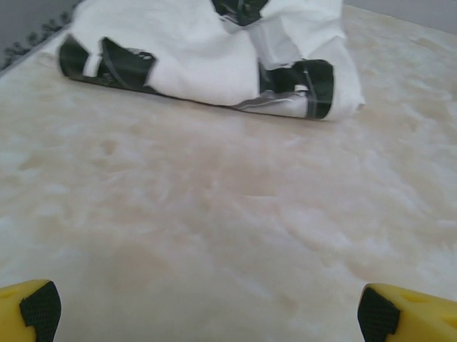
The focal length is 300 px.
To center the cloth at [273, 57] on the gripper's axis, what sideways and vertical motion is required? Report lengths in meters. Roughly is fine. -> 0.05 meters right, 0.06 meters up.
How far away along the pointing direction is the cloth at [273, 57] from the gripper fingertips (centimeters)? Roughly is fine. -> About 20 centimeters.
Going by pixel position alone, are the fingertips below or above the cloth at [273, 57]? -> Below.
